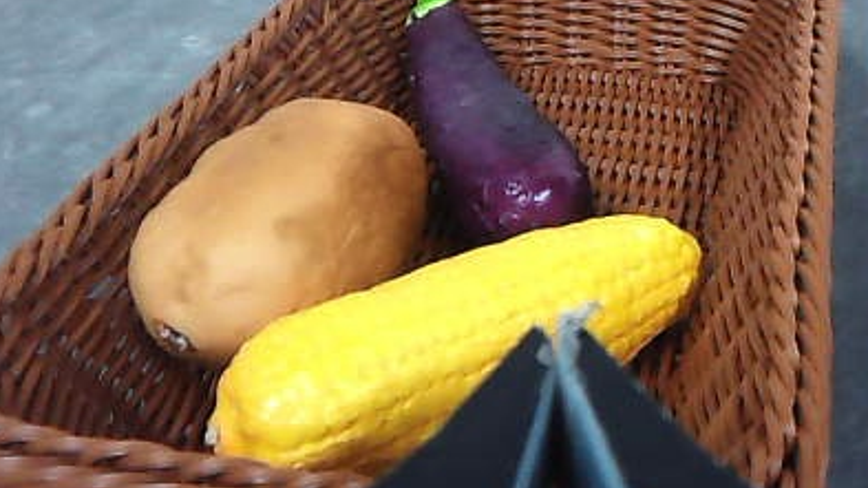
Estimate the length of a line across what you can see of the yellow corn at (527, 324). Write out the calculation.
True size ≈ 13.1 cm
Edge pixels: (209, 441), (701, 261)
Apparent size = sqrt((701 - 209)^2 + (441 - 261)^2) = 524 px
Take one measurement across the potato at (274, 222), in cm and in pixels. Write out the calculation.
True size ≈ 8.4 cm
Edge pixels: (133, 295), (420, 147)
Apparent size = sqrt((420 - 133)^2 + (295 - 147)^2) = 323 px
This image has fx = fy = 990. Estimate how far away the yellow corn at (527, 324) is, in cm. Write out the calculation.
Depth = focal length * true size / apparent size = 990 * 13.1 / 524 = 24.8 cm
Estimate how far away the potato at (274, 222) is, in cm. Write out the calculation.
Depth = focal length * true size / apparent size = 990 * 8.4 / 323 = 25.7 cm
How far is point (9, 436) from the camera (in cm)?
19.1
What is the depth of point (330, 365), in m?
0.217
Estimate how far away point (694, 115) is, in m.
0.384
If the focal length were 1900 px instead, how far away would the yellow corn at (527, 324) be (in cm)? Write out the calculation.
Depth = focal length * true size / apparent size = 1900 * 13.1 / 524 = 47.5 cm
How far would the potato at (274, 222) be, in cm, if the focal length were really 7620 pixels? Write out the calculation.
Depth = focal length * true size / apparent size = 7620 * 8.4 / 323 = 198.2 cm
